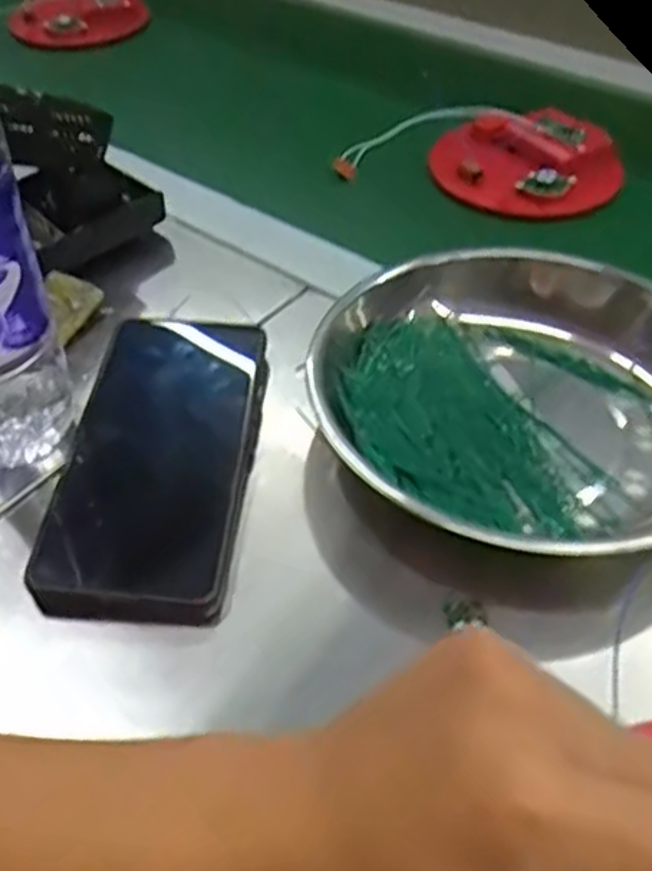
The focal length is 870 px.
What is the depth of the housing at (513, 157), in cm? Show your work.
Edges: (429, 172), (619, 156)
Physical span ≈ 12.6 cm
Apparent span = √((619 - 429)² + (172 - 156)²) = 191 px
Distance = focal length · physical span / apparent span = 870 · 12.6 / 191 = 57.4 cm
